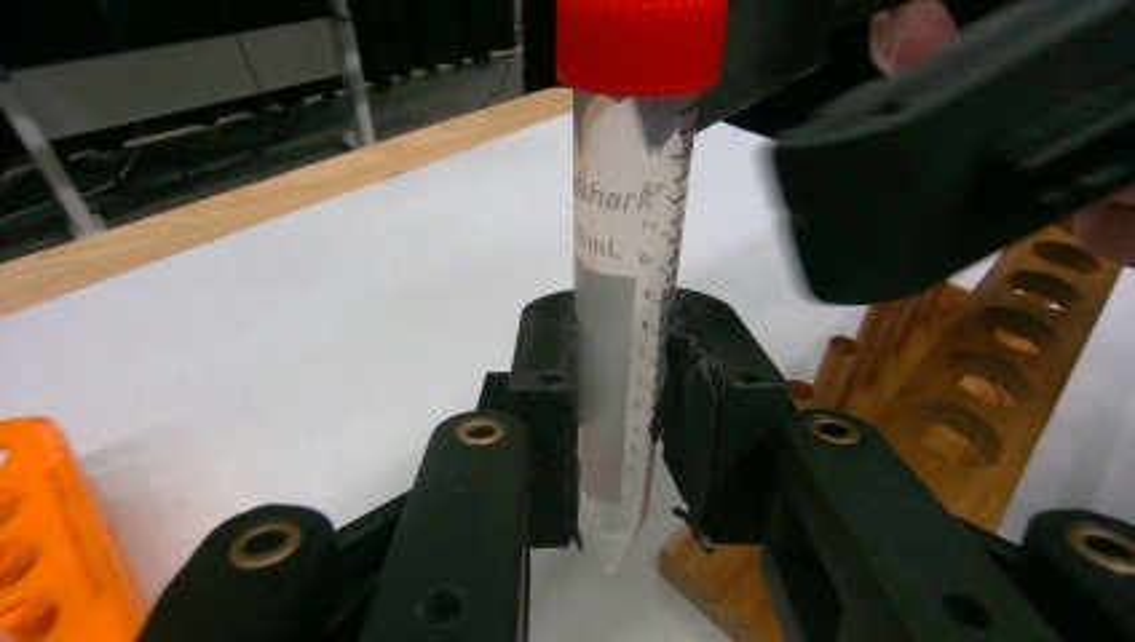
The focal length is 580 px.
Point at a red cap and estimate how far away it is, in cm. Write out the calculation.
Position in the image: (641, 46)
Opposite edges: (558, 48), (721, 48)
Span in the image = 721 - 558 = 163 px
Physical span ≈ 1.7 cm
Depth = focal length * physical span / span in the image = 580 * 1.7 / 163 = 6.0 cm
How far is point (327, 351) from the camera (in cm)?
28.8
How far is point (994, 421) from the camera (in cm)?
15.7
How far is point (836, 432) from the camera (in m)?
0.067
